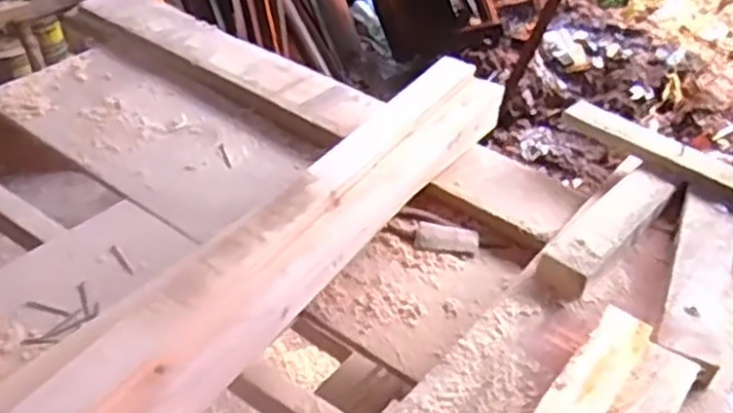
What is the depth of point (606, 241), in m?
0.80
